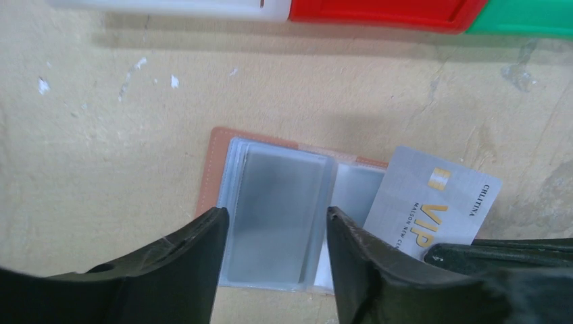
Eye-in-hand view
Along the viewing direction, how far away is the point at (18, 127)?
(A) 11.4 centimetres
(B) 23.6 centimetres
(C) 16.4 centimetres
C
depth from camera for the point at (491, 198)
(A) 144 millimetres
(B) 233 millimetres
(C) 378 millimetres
A
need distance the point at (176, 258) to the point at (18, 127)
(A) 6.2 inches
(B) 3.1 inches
A
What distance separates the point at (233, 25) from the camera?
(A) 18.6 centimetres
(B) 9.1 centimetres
A
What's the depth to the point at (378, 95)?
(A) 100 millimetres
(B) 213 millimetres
B
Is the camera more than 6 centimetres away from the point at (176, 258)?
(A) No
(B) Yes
B
